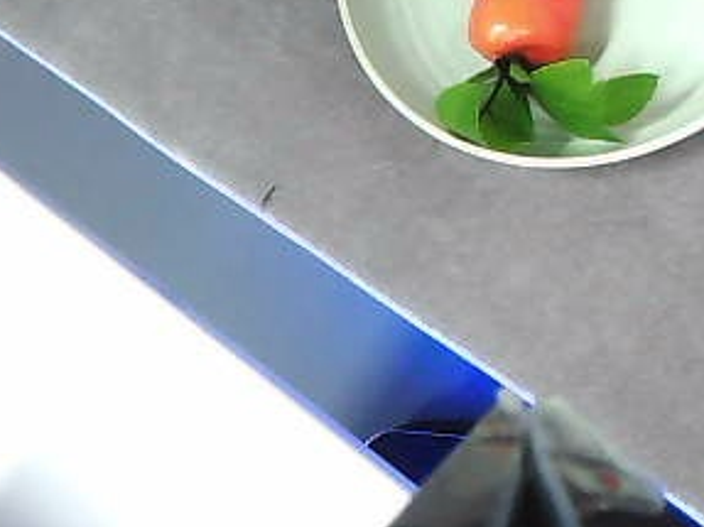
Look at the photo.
> which one is more distant pixel 680,3 or pixel 329,37
Tell me briefly.
Pixel 329,37.
> What distance separates pixel 599,415 from the camera? Tell me briefly.
Looks like 38.5 centimetres.
> Looking at this photo, what's the depth of pixel 118,452? Answer in a sentence.
It's about 45.5 centimetres away.
> Estimate the true distance between pixel 459,339 and pixel 118,452. Tell me briefly.
Best guess: 14.2 centimetres.
> How far into the scene is pixel 459,339, counting from the camera? Answer in a sentence.
That's 41.4 centimetres.
> How far off is pixel 567,69 from whoever took this picture? Answer in a sentence.
It's roughly 38.9 centimetres from the lens.
